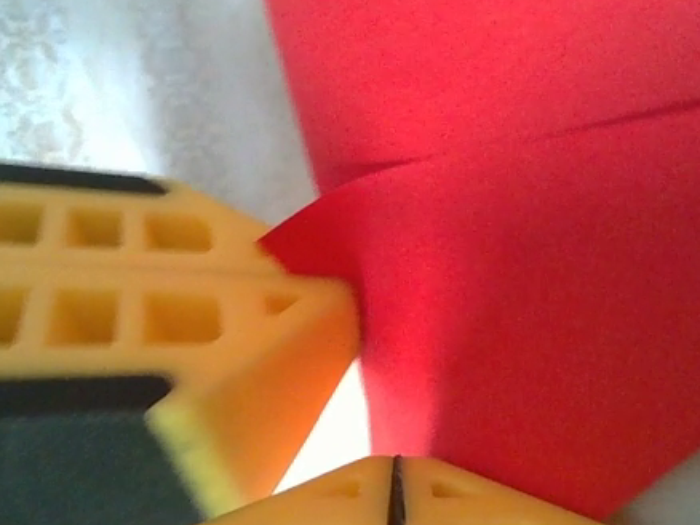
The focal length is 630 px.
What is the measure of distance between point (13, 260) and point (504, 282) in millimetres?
64

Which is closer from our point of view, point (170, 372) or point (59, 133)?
point (170, 372)

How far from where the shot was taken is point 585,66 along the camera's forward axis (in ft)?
0.20

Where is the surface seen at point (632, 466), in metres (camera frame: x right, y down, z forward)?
(0.031, 0.023, 0.068)

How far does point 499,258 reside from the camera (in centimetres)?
7.5

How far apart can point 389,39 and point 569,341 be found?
4.5 cm

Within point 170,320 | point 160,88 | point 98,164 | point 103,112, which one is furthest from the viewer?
point 98,164

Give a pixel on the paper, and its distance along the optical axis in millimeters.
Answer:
(606, 178), 61 millimeters

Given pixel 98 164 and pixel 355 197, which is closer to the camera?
pixel 355 197

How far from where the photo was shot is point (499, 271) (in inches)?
2.96

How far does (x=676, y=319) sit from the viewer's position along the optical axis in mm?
59

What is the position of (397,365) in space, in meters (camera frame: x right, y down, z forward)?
(0.007, 0.016, 0.096)

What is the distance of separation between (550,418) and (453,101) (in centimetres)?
4.0

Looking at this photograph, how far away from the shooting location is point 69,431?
0.231ft

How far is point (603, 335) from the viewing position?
66 mm

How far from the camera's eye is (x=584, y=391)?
0.07m

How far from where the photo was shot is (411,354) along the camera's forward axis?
9.2 centimetres
